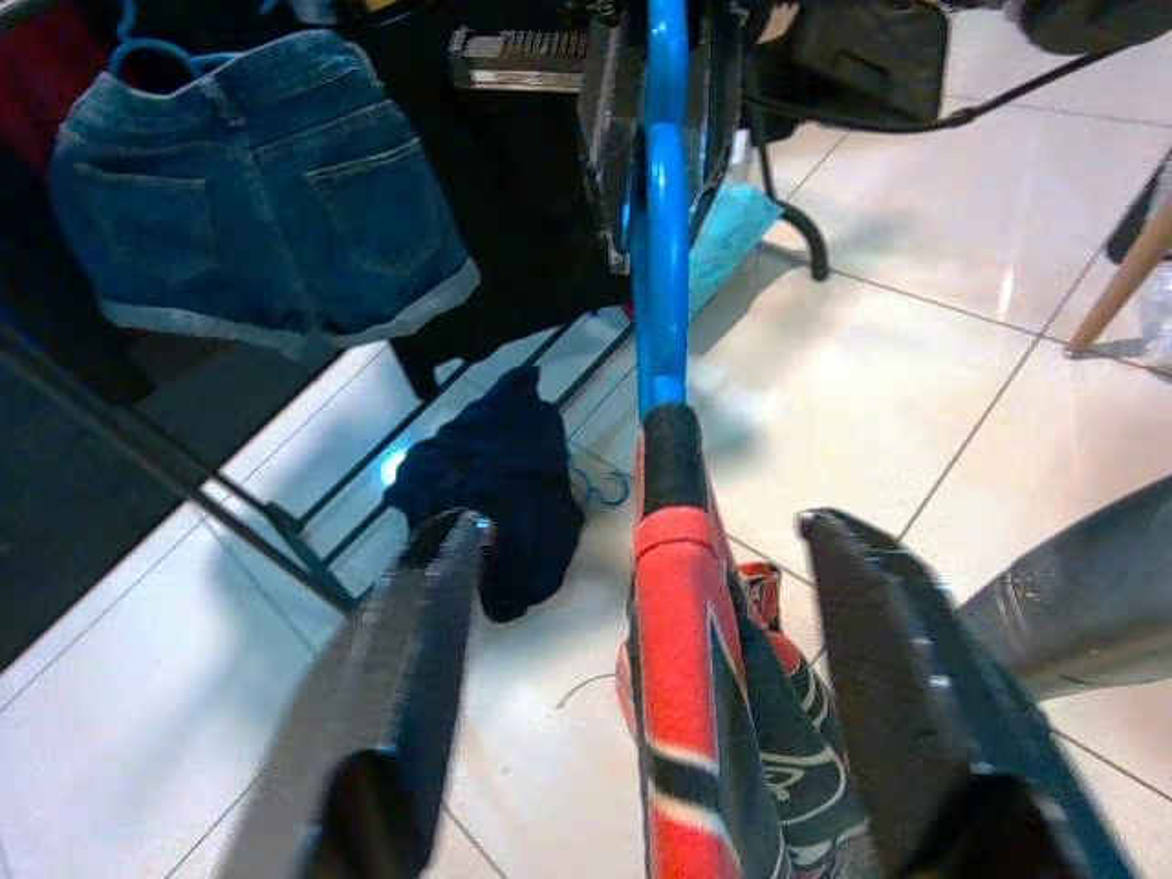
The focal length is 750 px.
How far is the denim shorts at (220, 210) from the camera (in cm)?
73.8
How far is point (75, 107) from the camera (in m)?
0.668
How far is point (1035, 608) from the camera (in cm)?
46.5
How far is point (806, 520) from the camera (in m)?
0.106
